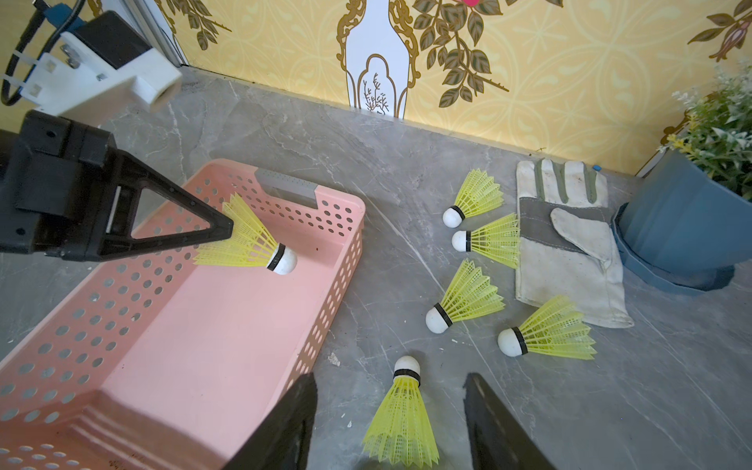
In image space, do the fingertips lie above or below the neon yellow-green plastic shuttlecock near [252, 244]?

The fingertips appear below the neon yellow-green plastic shuttlecock near [252, 244] in the image.

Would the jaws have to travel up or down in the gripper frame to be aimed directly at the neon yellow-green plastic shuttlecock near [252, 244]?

In gripper coordinates, pointing straight at the neon yellow-green plastic shuttlecock near [252, 244] requires the gripper to move down.

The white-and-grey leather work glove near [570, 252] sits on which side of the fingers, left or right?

Relative to the gripper, the white-and-grey leather work glove near [570, 252] is on the right.

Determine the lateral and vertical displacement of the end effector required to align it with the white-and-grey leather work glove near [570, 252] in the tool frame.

To center the white-and-grey leather work glove near [570, 252] on the tool axis, the gripper moves 250 millimetres to the right and 90 millimetres down.

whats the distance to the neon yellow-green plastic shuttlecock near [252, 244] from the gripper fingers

The neon yellow-green plastic shuttlecock near [252, 244] lies roughly 197 millimetres from the fingertips.

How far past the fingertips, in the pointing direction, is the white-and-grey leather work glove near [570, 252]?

The approach depth from the fingertips to the white-and-grey leather work glove near [570, 252] is about 253 millimetres.

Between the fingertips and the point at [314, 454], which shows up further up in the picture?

The fingertips are further up in the picture.

